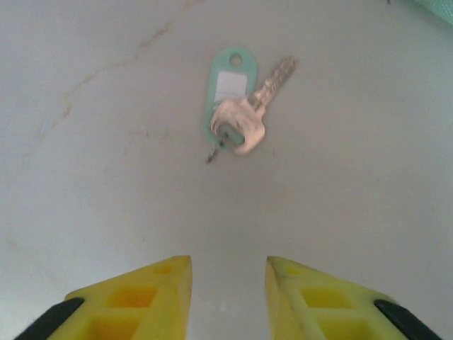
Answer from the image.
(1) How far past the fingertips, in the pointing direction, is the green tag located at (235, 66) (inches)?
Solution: roughly 2.9 inches
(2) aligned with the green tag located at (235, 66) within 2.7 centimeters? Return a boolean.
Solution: false
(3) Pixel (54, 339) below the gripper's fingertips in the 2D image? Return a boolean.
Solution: true
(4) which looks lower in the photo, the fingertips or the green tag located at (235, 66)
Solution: the fingertips
